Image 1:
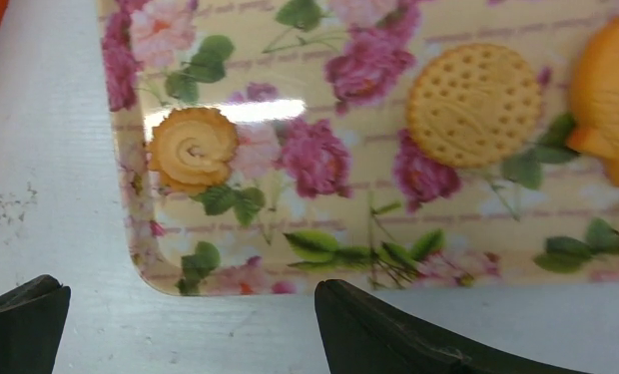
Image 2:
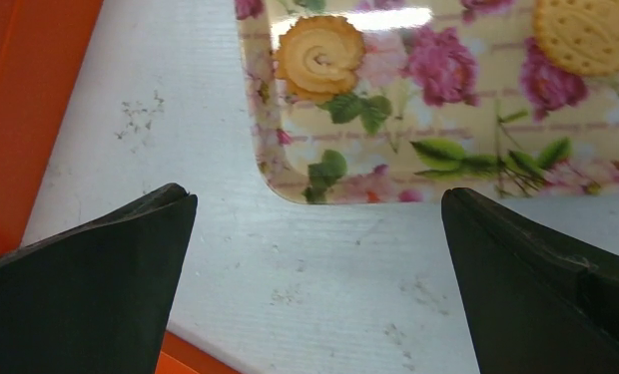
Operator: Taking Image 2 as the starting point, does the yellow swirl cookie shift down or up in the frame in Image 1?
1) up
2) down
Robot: 2)
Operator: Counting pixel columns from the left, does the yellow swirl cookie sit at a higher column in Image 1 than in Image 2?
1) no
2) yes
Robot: 1)
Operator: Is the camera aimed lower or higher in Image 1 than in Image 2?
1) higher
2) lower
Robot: 1)
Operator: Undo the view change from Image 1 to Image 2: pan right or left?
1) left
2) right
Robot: 2)
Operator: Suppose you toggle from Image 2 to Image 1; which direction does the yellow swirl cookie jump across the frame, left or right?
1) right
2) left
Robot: 2)
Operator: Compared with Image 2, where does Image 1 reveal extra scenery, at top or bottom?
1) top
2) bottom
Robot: 1)
